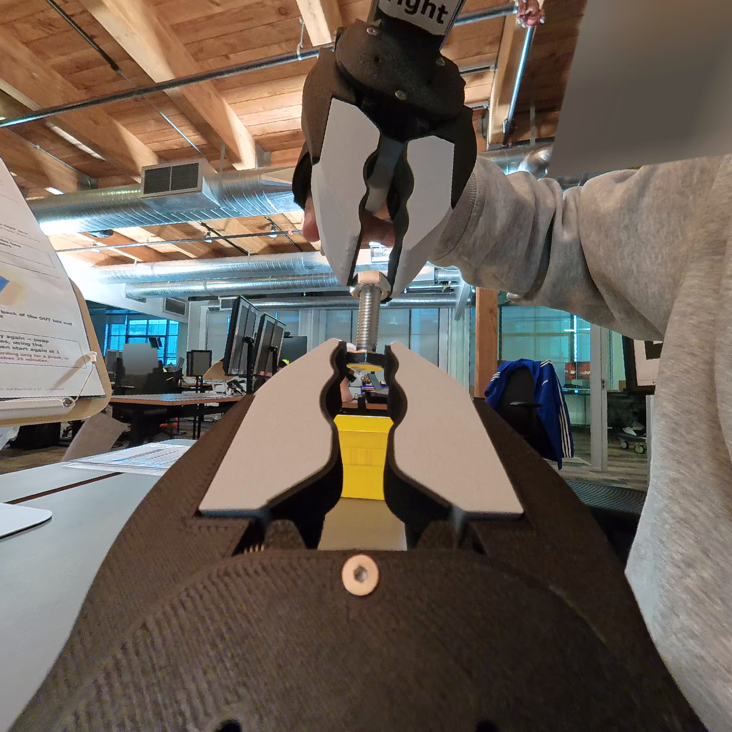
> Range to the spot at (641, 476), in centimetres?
310.0cm
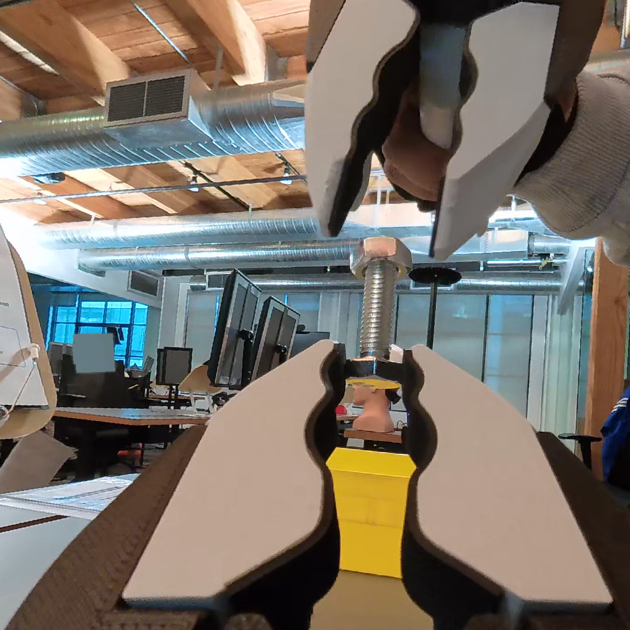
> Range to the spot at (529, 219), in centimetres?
440.3cm
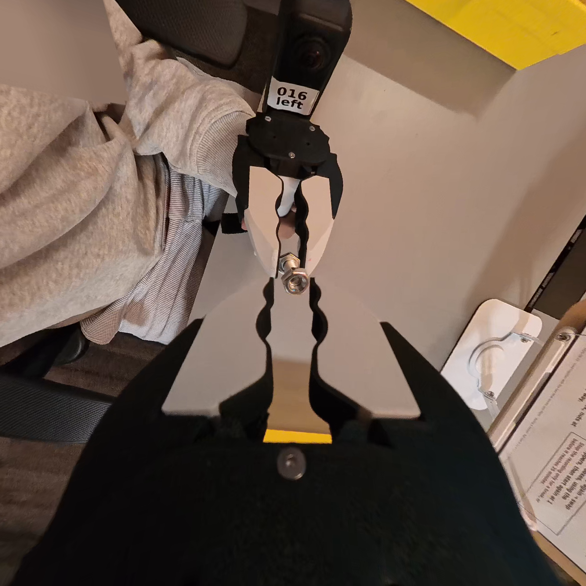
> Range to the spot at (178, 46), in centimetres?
26.6cm
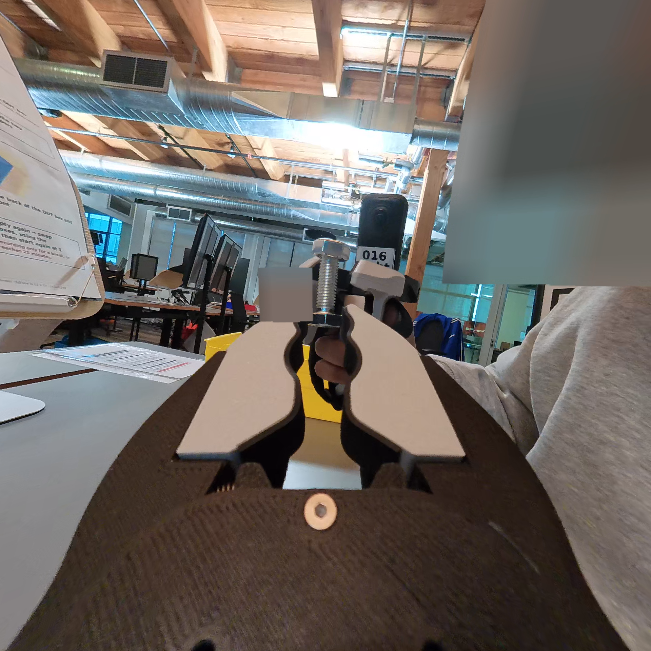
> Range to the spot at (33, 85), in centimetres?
280.6cm
